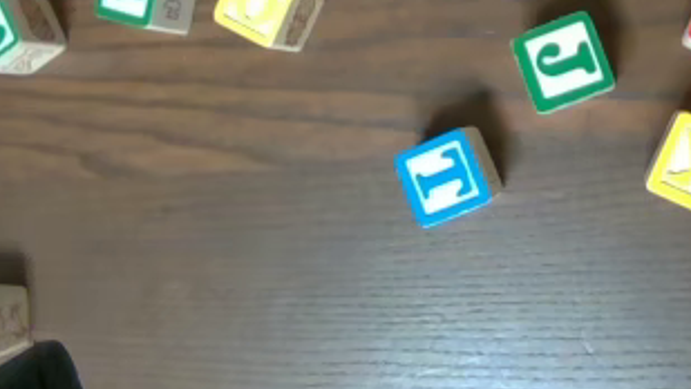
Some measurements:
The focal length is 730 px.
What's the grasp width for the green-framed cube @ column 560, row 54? The green-framed cube @ column 560, row 54: about 2.9 cm.
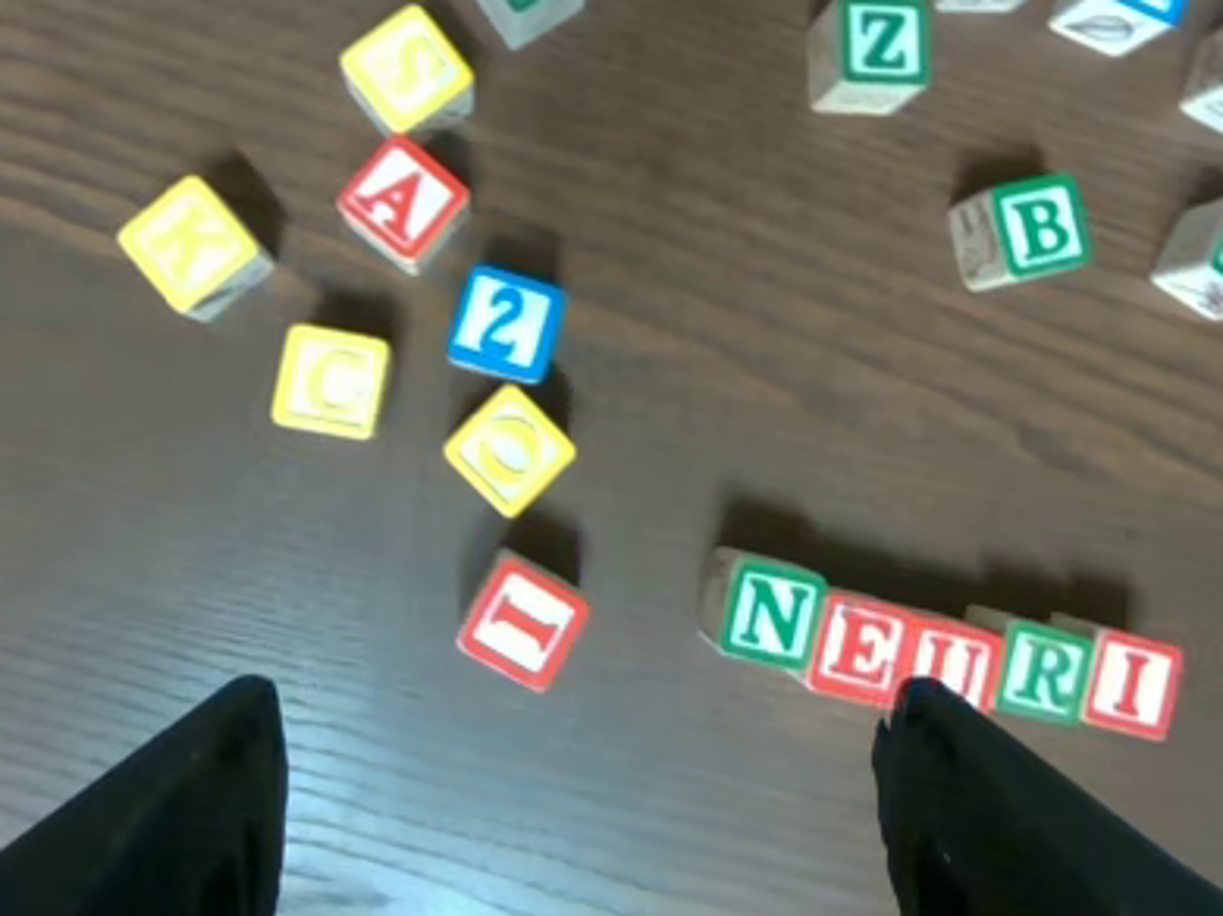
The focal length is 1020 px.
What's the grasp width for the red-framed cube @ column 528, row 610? The red-framed cube @ column 528, row 610: about 3.2 cm.
